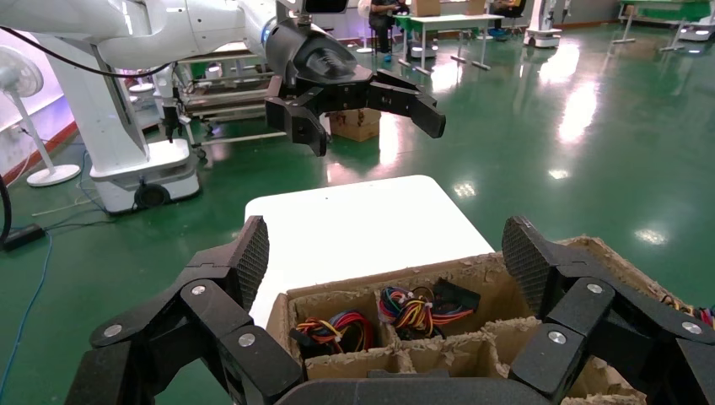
### Need the farther of pixel 426,354 and pixel 458,156 from the camera.
Pixel 458,156

### Calculate the distance from pixel 596,81 to pixel 136,264. Answer in metres.
4.44 m

### Tell me how far into the scene pixel 596,81 sits, measured from the camera. Answer in metres.
3.86 m

### I want to know how far pixel 60,379 is from the camera. Answer in metres.
1.22 m

### Say the depth of pixel 136,264. Answer in metres.
1.68 m

### Pixel 108,130 — depth? Answer in metres.
1.72 m

### Determine the distance from pixel 147,348 to pixel 60,379. Answer in metres.
1.58 m

